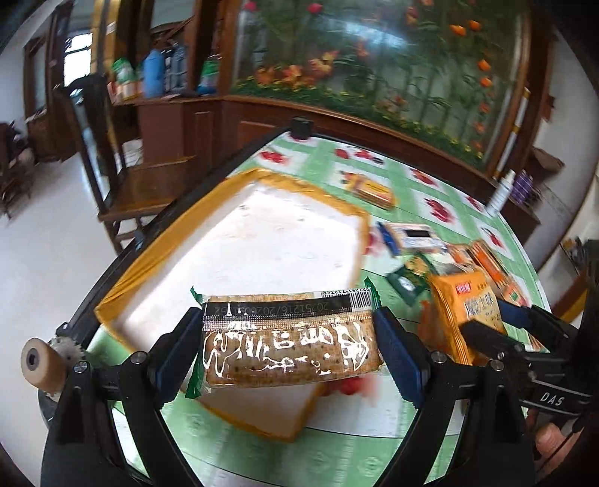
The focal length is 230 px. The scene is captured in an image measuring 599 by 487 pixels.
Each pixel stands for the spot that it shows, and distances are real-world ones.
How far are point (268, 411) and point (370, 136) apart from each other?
1317 millimetres

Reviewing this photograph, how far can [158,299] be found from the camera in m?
0.199

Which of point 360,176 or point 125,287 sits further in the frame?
point 360,176

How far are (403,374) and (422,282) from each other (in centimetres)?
23.1

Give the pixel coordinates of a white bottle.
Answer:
(500, 195)

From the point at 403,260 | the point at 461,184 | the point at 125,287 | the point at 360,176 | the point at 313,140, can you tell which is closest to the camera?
the point at 125,287

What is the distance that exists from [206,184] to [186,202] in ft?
0.181

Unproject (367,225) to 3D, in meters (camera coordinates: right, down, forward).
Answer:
(0.100, -0.025, 0.280)

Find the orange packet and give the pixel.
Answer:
(464, 311)

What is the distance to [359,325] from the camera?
10.3 cm

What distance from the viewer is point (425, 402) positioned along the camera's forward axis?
0.047 metres

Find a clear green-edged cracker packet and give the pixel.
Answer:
(288, 337)

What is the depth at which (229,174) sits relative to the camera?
375 mm

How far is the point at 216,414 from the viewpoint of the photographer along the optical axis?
0.361 feet

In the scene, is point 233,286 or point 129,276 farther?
point 233,286

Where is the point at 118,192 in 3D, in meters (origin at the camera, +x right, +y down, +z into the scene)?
(-0.687, -0.215, 0.732)

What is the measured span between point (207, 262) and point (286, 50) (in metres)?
1.316

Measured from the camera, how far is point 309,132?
1.918 ft

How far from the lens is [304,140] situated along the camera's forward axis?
588mm

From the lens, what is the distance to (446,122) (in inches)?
39.24
